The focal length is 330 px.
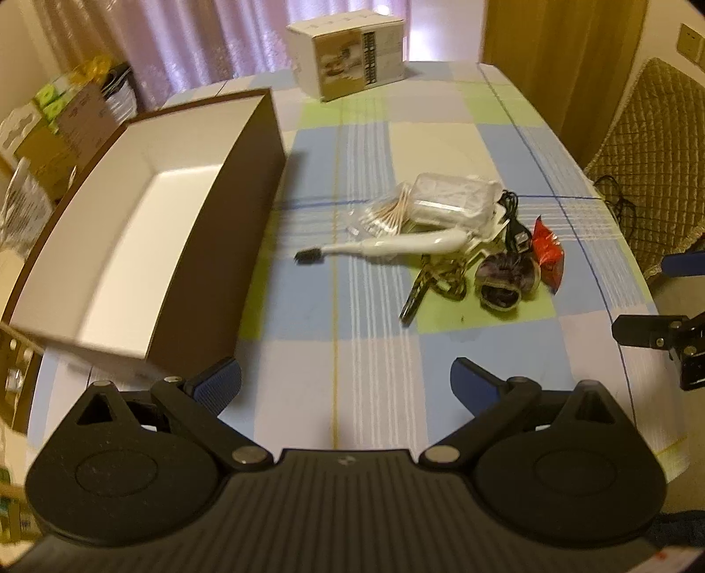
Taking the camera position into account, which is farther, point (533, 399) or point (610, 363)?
point (610, 363)

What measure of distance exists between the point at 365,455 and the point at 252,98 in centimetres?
41.6

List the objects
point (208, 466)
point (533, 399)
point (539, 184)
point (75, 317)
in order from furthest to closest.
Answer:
point (539, 184) → point (75, 317) → point (533, 399) → point (208, 466)

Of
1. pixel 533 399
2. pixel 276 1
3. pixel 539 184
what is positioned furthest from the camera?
pixel 276 1

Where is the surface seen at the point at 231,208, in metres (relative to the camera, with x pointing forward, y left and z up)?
(0.284, 0.106, 0.067)

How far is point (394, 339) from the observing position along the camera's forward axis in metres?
0.291

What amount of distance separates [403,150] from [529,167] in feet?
0.616

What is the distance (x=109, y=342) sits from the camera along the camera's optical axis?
306 millimetres

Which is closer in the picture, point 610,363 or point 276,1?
point 610,363

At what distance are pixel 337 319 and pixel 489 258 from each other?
6.26 inches

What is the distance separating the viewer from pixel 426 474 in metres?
0.054

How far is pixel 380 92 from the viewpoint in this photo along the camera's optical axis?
0.537 m

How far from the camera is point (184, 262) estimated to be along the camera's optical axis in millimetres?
212

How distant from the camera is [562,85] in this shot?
61.7 centimetres

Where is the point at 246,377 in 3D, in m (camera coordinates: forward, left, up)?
(0.282, 0.091, -0.089)

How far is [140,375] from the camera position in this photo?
0.212 meters

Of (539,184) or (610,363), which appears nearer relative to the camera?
(610,363)

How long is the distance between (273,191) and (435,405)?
311 millimetres

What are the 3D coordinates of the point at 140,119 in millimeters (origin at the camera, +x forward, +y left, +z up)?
(371, 305, 238)

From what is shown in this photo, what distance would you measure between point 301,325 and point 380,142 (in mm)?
298

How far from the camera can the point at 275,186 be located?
0.406 m

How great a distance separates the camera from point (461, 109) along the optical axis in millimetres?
489

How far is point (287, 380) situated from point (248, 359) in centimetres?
4.4
